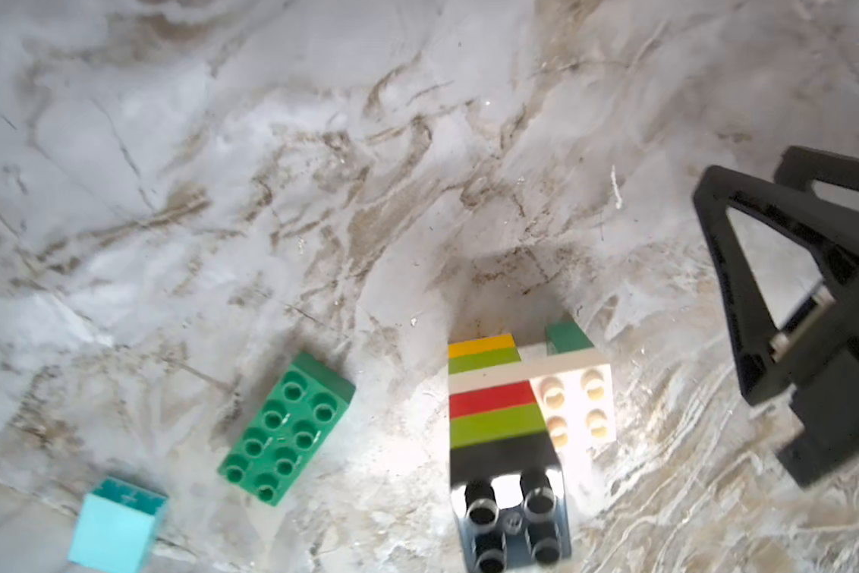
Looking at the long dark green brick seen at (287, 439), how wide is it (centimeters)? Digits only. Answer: 3.0
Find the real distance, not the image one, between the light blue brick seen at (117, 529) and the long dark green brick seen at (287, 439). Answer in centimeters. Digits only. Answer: 9.6
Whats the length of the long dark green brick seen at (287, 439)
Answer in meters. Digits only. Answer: 0.068
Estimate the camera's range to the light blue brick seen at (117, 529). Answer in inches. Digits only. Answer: 9.7
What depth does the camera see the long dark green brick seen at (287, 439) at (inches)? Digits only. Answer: 9.3
